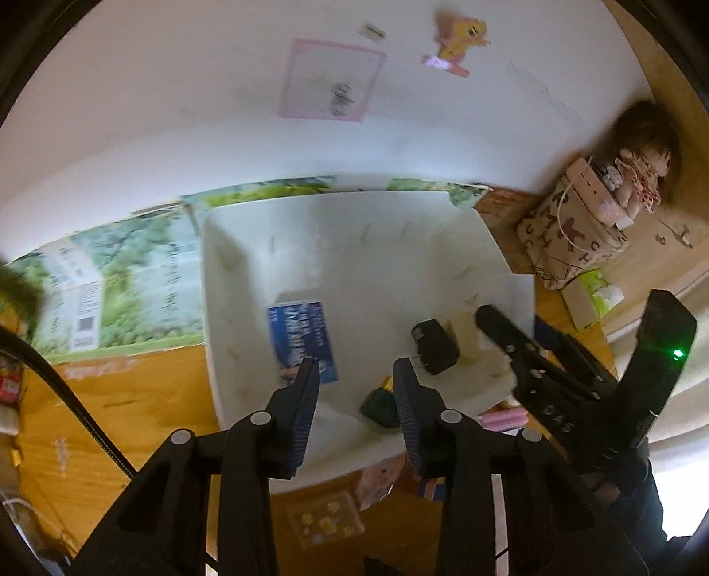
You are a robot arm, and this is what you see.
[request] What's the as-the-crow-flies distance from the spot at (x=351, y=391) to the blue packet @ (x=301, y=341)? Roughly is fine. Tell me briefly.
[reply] roughly 7 centimetres
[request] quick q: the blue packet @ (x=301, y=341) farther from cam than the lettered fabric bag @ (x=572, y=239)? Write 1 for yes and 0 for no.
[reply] 0
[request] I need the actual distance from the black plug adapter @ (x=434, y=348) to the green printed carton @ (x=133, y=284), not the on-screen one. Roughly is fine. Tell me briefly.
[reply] Estimated: 37 centimetres.
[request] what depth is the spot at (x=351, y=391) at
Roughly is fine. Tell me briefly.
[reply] Around 26 centimetres.
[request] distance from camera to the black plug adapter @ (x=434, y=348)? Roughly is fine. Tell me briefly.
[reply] The camera is 29 centimetres from the black plug adapter @ (x=434, y=348).
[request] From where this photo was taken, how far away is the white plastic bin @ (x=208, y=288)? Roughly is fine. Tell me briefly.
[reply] The camera is 20 centimetres from the white plastic bin @ (x=208, y=288).
